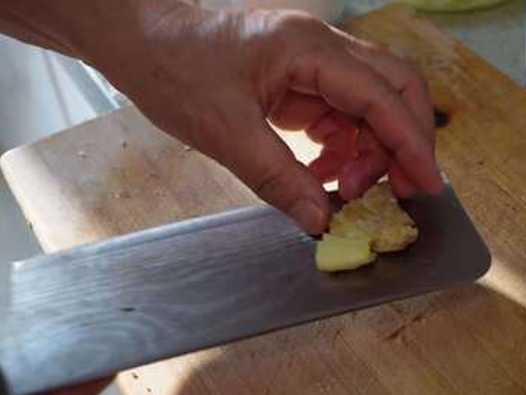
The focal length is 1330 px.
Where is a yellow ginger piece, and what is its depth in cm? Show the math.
Pixel: (365, 231)
Opposite edges: (316, 262), (401, 209)
Size in the image = √((401 − 316)² + (262 − 209)²) = 100 px
Actual size ≈ 3.9 cm
Distance from the camera = focal length × actual size ÷ size in the image = 1330 × 3.9 ÷ 100 = 51.9 cm
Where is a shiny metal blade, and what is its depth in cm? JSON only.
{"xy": [207, 290], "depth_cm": 50.9}
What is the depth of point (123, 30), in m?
0.514
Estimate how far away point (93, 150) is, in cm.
60.0
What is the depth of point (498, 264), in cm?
53.7
